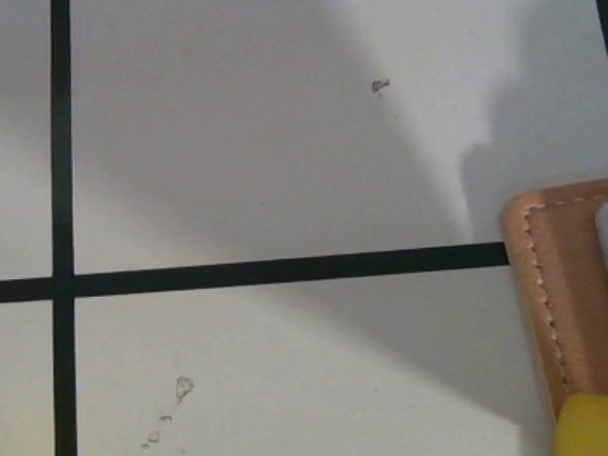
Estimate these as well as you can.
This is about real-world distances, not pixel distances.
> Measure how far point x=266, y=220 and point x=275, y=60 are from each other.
around 1.2 inches
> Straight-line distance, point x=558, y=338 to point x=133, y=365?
around 2.7 inches
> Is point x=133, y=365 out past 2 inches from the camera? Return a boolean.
true
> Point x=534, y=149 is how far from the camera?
around 4.3 inches
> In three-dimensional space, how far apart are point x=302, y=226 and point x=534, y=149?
around 1.6 inches
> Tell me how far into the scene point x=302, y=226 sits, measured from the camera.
around 4.2 inches
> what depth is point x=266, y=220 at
around 4.2 inches
